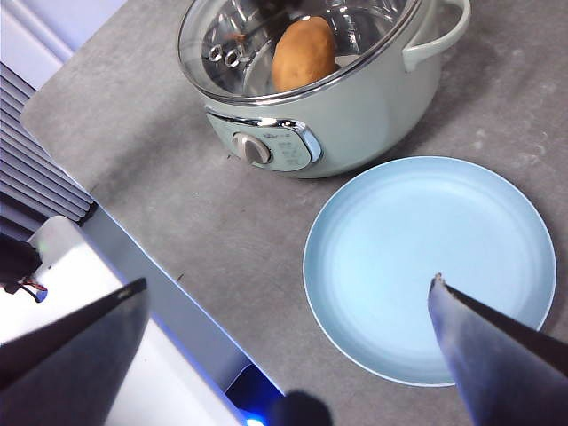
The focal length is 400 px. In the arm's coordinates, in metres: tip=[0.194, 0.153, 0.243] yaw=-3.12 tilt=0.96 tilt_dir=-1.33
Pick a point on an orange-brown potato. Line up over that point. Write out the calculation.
Orange-brown potato: pixel (303, 53)
Going straight down, the gripper lands at: (376, 391)
Offset right in the picture ≈ -0.023 m
Offset up in the picture ≈ 0.278 m
Picture right, in the arm's axes = (cos(yaw), sin(yaw)) = (cos(-3.12), sin(-3.12)) = (-1.000, -0.022)
Picture up, in the arm's axes = (-sin(yaw), cos(yaw)) = (0.022, -1.000)
Move = offset right × picture right + offset up × picture up = -0.023 × (-1.000, -0.022) + 0.278 × (0.022, -1.000) = (0.029, -0.277) m
Goal = tip + move = (0.194, 0.153) + (0.029, -0.277) = (0.223, -0.124) m
Distance to move = √(0.029² + (-0.277)²) = 0.279 m
Lined up before the move (within 0.02 m)? 0.279 ≥ 0.02, so no
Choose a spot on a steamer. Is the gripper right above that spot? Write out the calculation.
Steamer: pixel (373, 106)
Going straight down, the gripper lands at: (376, 391)
Offset right in the picture ≈ 0.032 m
Offset up in the picture ≈ 0.205 m
Picture right, in the arm's axes = (cos(yaw), sin(yaw)) = (cos(-3.12), sin(-3.12)) = (-1.000, -0.022)
Picture up, in the arm's axes = (-sin(yaw), cos(yaw)) = (0.022, -1.000)
Move = offset right × picture right + offset up × picture up = 0.032 × (-1.000, -0.022) + 0.205 × (0.022, -1.000) = (-0.027, -0.206) m
Goal = tip + move = (0.194, 0.153) + (-0.027, -0.206) = (0.167, -0.053) m
Distance to move = √((-0.027)² + (-0.206)²) = 0.208 m
Lined up (within 0.02 m)? 0.208 ≥ 0.02, so no
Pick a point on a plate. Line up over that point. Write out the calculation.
Plate: pixel (426, 231)
Going straight down, the gripper lands at: (376, 391)
Offset right in the picture ≈ 0.061 m
Offset up in the picture ≈ 0.129 m
Picture right, in the arm's axes = (cos(yaw), sin(yaw)) = (cos(-3.12), sin(-3.12)) = (-1.000, -0.022)
Picture up, in the arm's axes = (-sin(yaw), cos(yaw)) = (0.022, -1.000)
Move = offset right × picture right + offset up × picture up = 0.061 × (-1.000, -0.022) + 0.129 × (0.022, -1.000) = (-0.058, -0.130) m
Goal = tip + move = (0.194, 0.153) + (-0.058, -0.130) = (0.136, 0.023) m
Distance to move = √((-0.058)² + (-0.130)²) = 0.142 m
Lined up before the move (within 0.02 m)? 0.142 ≥ 0.02, so no
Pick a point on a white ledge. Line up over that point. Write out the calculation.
White ledge: pixel (107, 267)
Going straight down, the gripper lands at: (376, 391)
Offset right in the picture ≈ -0.308 m
Offset up in the picture ≈ 0.151 m
Picture right, in the arm's axes = (cos(yaw), sin(yaw)) = (cos(-3.12), sin(-3.12)) = (-1.000, -0.022)
Picture up, in the arm's axes = (-sin(yaw), cos(yaw)) = (0.022, -1.000)
Move = offset right × picture right + offset up × picture up = -0.308 × (-1.000, -0.022) + 0.151 × (0.022, -1.000) = (0.311, -0.144) m
Goal = tip + move = (0.194, 0.153) + (0.311, -0.144) = (0.505, 0.009) m
Distance to move = √(0.311² + (-0.144)²) = 0.343 m
Lined up before the move (within 0.02 m)? 0.343 ≥ 0.02, so no
